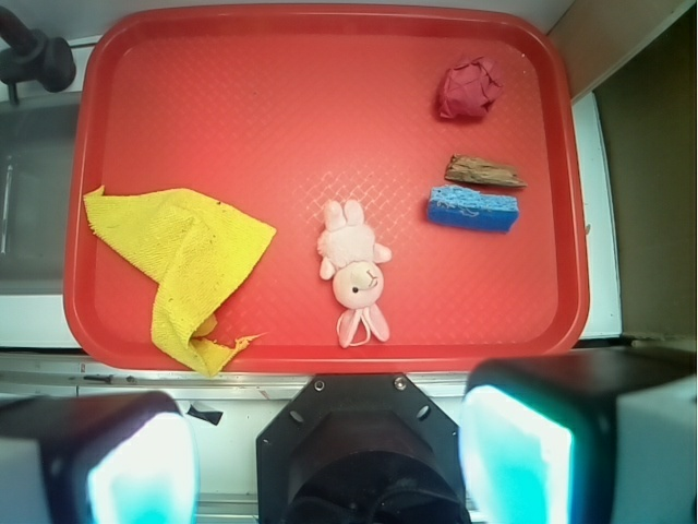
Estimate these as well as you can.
Straight-line distance, the tray seen at [327, 358] to point [60, 235]: 241mm.
Looking through the camera, the tray seen at [327, 358] is about 267mm away.
The range from the camera to point [668, 126] is 247mm.
The z-distance from the camera to point [295, 276] is 284mm.
The distance between the camera and point [694, 280] comes out to 233mm.
Point [509, 231] appears at a camera distance of 295mm.
The camera sees point [60, 235] at a depth of 283mm.
The distance between the lens and point [394, 21] is 295mm.
